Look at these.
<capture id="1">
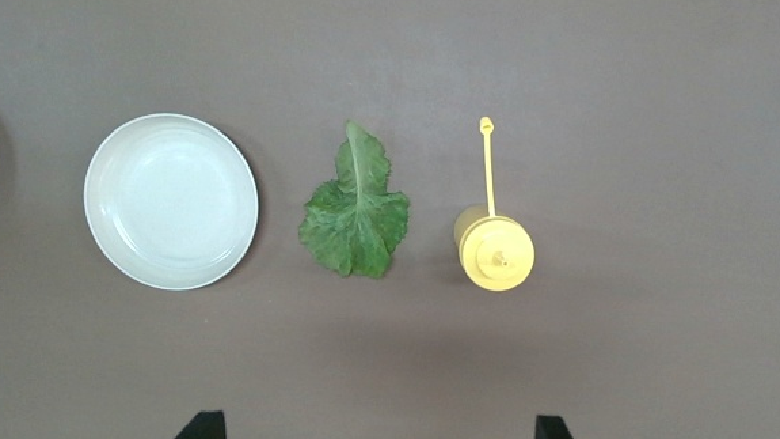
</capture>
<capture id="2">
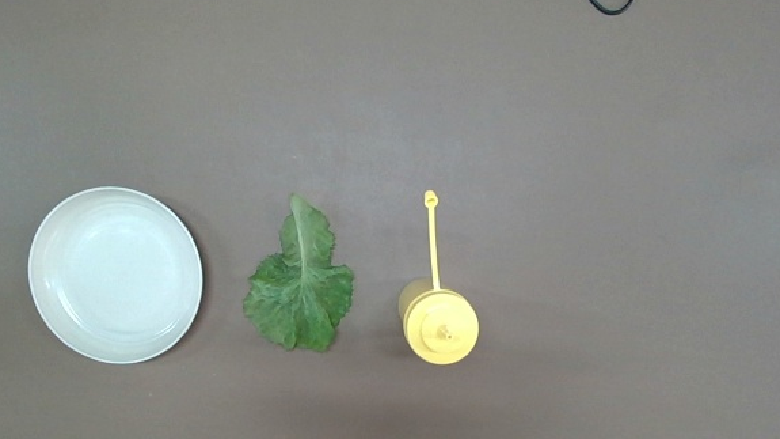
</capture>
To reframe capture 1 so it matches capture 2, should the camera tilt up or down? up
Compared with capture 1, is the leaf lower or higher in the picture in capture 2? lower
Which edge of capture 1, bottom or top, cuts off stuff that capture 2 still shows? top
